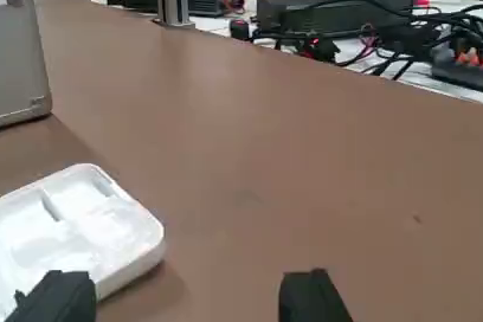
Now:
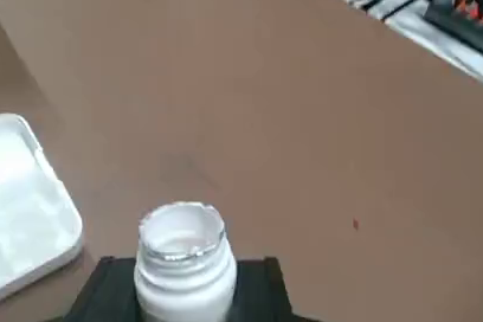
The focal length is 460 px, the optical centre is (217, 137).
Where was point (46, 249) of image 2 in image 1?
[134, 251]
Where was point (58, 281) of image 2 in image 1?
[145, 289]
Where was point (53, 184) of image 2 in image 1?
[131, 205]
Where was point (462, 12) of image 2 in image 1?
[463, 62]
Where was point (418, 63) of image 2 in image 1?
[436, 103]
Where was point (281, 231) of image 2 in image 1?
[347, 232]
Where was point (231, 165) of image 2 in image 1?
[286, 190]
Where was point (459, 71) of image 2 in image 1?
[476, 104]
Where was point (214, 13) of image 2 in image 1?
[243, 92]
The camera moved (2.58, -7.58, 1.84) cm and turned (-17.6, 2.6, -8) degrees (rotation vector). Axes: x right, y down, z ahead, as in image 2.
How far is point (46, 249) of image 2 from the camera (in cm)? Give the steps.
Same point in image 1: (134, 251)
Lens distortion: small
Without the rotation = (134, 251) rotated by (17.6, -2.6, 8) degrees = (109, 94)
Disparity in y = 94 − 249 = -155 px
Pixels from centre = 94 − 137 = -43 px
Depth = (focal length × move down − pixels from centre × move ahead) / disparity = (460 × (-7.58) − (-43) × 1.84) / (-155) = (-3486.8 − (-79.12)) / (-155) = -3407.68 / (-155) = 22.0 cm
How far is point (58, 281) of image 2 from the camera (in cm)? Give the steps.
Same point in image 1: (145, 289)
Lens distortion: small
Without the rotation = (145, 289) rotated by (17.6, -2.6, 8) degrees = (117, 131)
Disparity in y = 131 − 281 = -150 px
Pixels from centre = 131 − 137 = -6 px
Depth = (focal length × move down − pixels from centre × move ahead) / disparity = (460 × (-7.58) − (-6) × 1.84) / (-150) = (-3486.8 − (-11.04)) / (-150) = -3475.76 / (-150) = 23.2 cm
